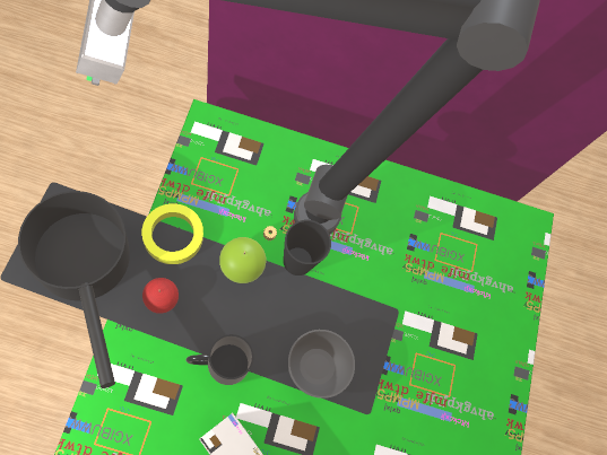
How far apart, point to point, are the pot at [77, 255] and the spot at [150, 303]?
Straight line: 6.7 inches.
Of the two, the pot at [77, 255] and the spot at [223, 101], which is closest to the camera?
Closer: the pot at [77, 255]
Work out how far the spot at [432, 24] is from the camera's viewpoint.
About 24.5 inches from the camera.
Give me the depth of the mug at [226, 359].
About 42.4 inches from the camera.
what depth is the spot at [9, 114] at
I'd say 78.6 inches.
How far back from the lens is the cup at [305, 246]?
Approximately 45.6 inches.
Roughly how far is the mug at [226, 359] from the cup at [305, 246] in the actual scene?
Roughly 9.9 inches in a straight line.
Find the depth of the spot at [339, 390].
41.6 inches from the camera.
